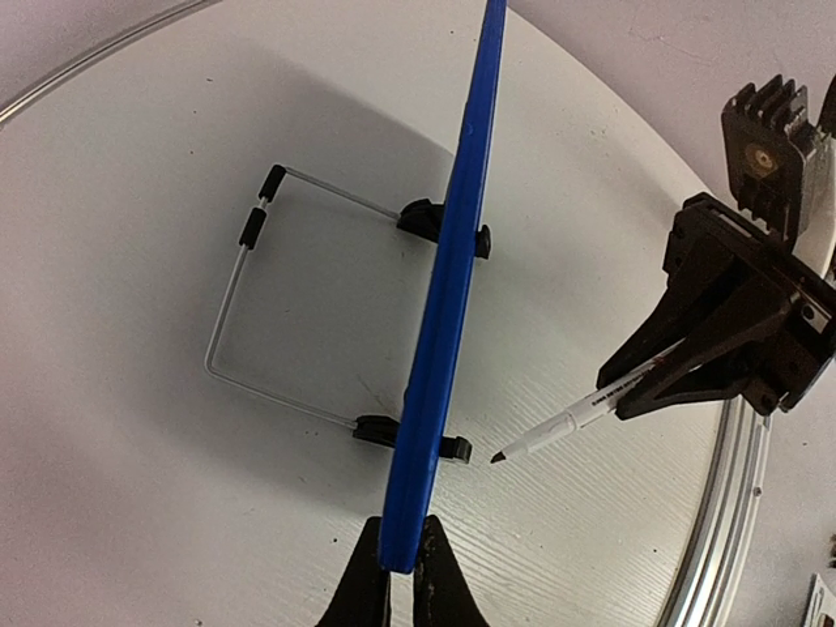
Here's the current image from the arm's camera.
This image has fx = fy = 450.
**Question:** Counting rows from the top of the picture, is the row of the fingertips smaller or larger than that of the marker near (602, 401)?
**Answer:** The row number is larger for the fingertips.

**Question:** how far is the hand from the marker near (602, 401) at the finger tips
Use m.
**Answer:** The marker near (602, 401) lies roughly 0.102 m from the fingertips.

